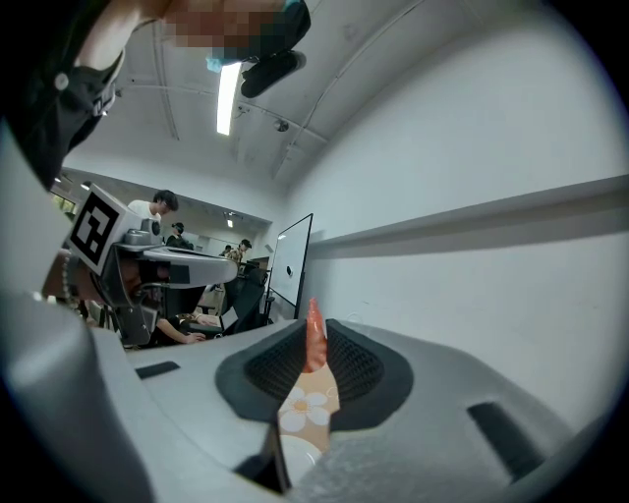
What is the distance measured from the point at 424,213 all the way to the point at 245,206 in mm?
3138

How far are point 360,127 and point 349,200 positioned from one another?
860 millimetres

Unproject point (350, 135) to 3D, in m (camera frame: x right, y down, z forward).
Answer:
(0.372, -1.244, 1.373)

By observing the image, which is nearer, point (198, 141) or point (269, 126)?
point (269, 126)

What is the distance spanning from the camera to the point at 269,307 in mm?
1811

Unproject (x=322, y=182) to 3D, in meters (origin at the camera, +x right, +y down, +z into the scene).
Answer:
(0.078, -0.809, 1.717)

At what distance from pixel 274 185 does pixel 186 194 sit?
6.320 ft

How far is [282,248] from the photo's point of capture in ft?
6.678

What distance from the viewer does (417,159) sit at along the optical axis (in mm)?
676

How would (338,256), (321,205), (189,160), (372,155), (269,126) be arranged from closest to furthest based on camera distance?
(372,155)
(338,256)
(321,205)
(269,126)
(189,160)

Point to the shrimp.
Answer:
(313,344)

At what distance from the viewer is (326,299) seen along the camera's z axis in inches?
56.46

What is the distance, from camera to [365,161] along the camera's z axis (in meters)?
1.089

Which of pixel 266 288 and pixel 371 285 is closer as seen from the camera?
pixel 371 285

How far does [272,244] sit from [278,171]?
1.541 m

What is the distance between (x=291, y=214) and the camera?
101.55 inches

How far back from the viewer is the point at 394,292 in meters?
0.819

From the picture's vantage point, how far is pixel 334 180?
1471 millimetres
